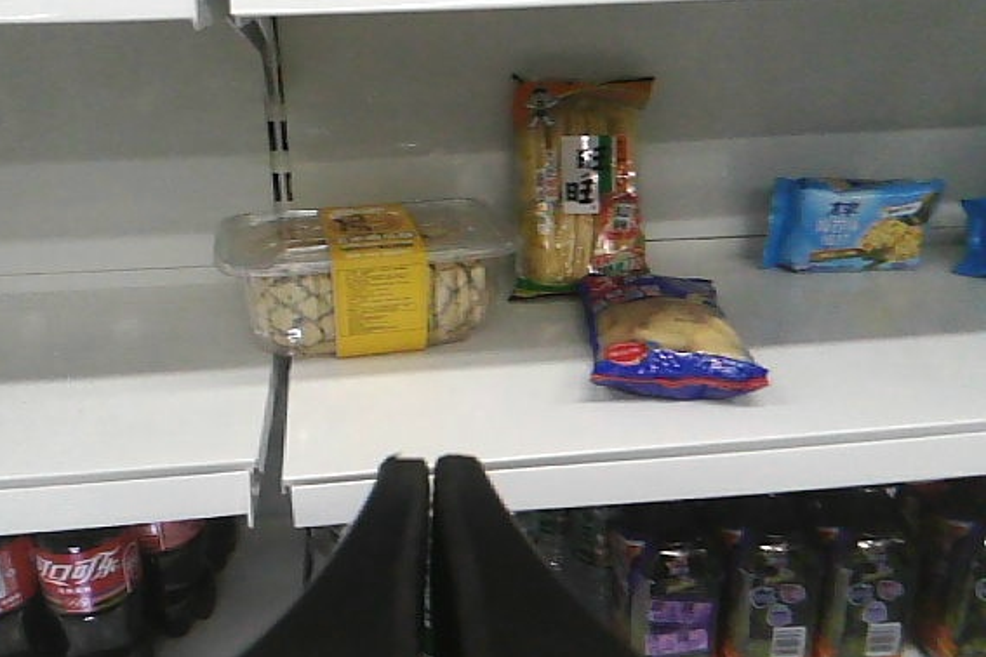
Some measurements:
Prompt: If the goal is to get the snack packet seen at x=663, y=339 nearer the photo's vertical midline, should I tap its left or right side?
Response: right

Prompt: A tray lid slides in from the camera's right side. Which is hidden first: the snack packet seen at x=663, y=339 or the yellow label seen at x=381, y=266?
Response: the snack packet

